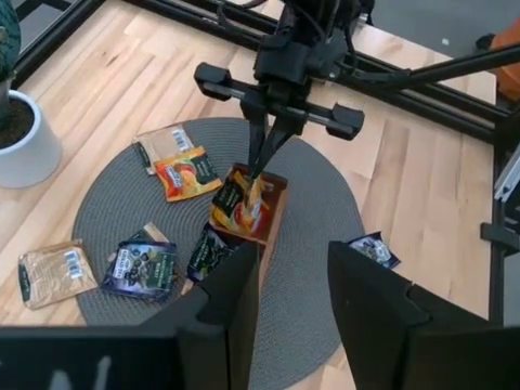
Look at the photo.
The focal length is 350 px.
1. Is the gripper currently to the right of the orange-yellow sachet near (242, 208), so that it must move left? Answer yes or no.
Yes
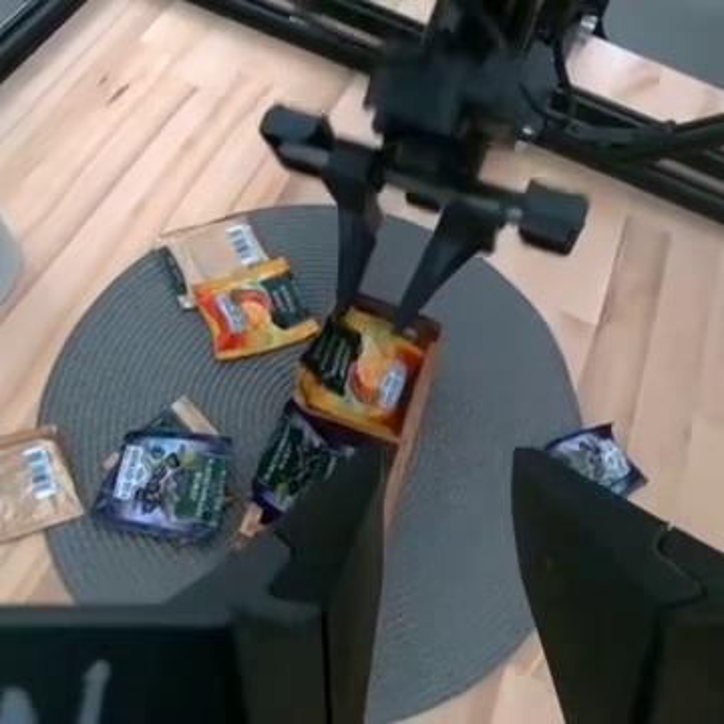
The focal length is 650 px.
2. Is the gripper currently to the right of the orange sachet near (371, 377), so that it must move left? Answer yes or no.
Yes
